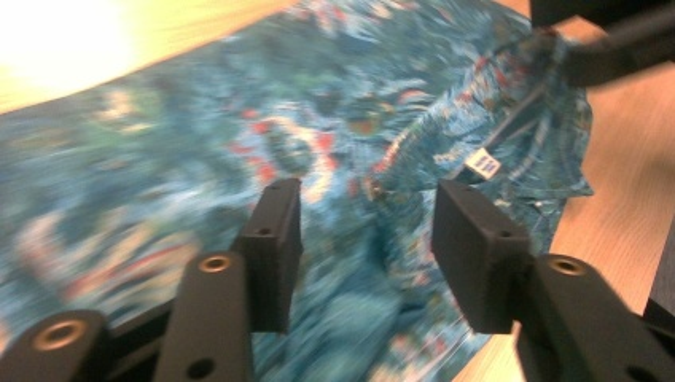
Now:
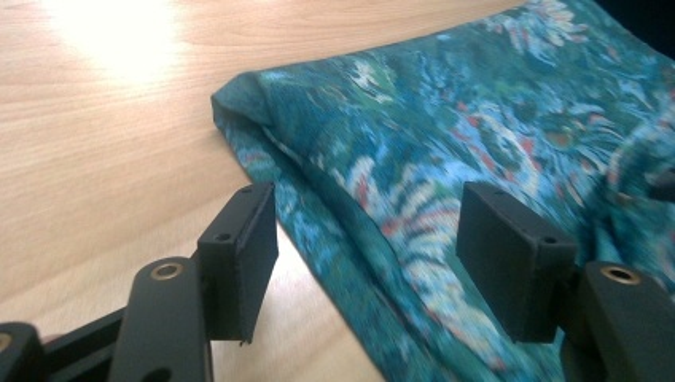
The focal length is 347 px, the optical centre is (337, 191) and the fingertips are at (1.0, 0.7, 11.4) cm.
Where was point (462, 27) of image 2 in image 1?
[257, 22]
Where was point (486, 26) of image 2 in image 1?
[286, 14]
